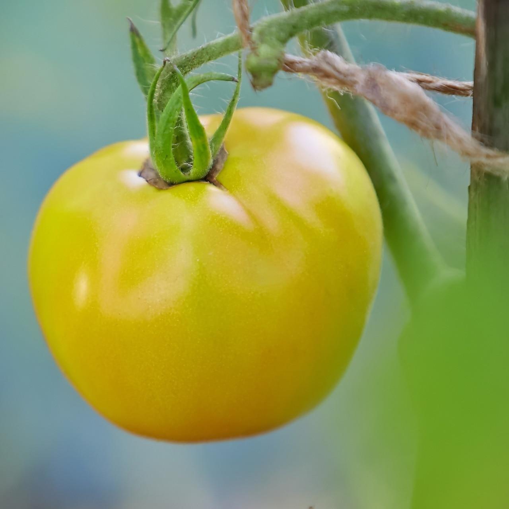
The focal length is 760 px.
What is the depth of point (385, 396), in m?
0.114
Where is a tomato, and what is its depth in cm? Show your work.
Position in the image: (209, 281)
Opposite edges: (49, 342), (379, 215)
Apparent span = √((379 - 49)² + (342 - 215)²) = 354 px
True span ≈ 7.0 cm
Depth = focal length · true span / apparent span = 760 · 7.0 / 354 = 15.0 cm
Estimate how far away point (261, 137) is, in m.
0.160
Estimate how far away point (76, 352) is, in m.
0.156
